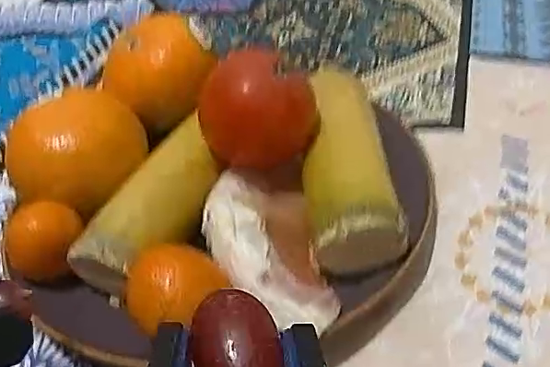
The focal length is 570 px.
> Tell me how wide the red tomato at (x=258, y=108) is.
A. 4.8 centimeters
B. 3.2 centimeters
A
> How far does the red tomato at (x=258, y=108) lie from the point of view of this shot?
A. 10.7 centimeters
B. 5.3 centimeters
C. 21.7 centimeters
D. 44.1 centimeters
C
